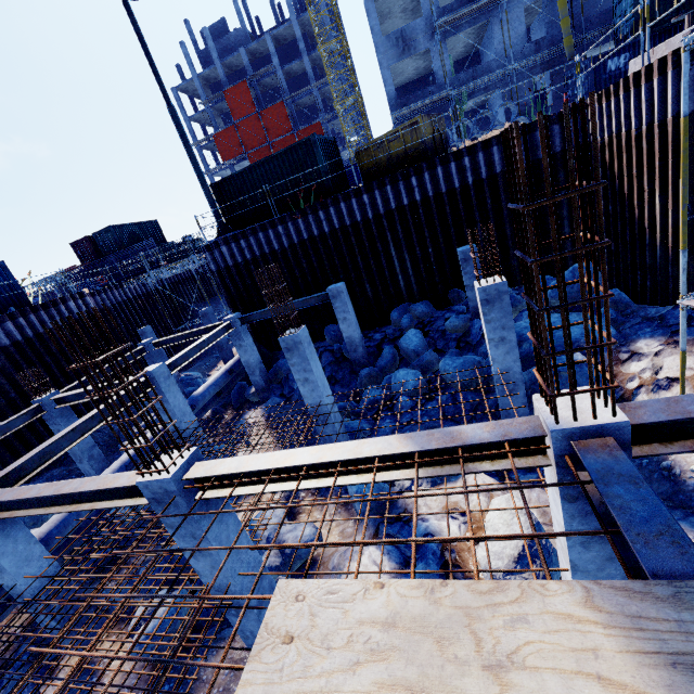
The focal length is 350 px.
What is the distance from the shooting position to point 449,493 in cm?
314

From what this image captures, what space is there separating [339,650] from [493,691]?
34.9 inches

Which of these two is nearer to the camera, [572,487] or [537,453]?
[572,487]

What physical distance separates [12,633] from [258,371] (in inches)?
430

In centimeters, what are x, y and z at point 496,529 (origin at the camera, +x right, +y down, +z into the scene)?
(238, 291, 553)

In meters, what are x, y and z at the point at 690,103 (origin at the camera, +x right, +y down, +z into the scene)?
(6.88, -4.88, 6.95)

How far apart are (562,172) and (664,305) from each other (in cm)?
608

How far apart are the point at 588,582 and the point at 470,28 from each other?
3201cm

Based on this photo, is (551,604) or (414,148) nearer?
(551,604)

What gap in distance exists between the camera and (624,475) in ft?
8.66

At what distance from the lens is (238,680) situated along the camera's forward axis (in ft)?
19.9

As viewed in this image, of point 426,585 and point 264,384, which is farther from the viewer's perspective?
point 264,384

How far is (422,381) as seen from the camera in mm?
11664

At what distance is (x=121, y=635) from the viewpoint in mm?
7656

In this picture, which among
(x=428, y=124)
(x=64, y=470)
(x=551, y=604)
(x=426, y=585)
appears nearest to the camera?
(x=551, y=604)

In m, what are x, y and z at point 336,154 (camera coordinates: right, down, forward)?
(-0.49, -9.19, 16.56)

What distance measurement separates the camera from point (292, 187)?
15.8m

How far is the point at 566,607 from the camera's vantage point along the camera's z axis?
1972 millimetres

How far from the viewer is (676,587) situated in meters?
1.90

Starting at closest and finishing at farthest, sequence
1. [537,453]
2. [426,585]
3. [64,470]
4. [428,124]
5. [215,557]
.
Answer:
[426,585], [537,453], [215,557], [428,124], [64,470]

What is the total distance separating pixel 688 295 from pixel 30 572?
1344 centimetres

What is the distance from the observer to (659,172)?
828 centimetres

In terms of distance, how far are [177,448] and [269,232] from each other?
12706 millimetres
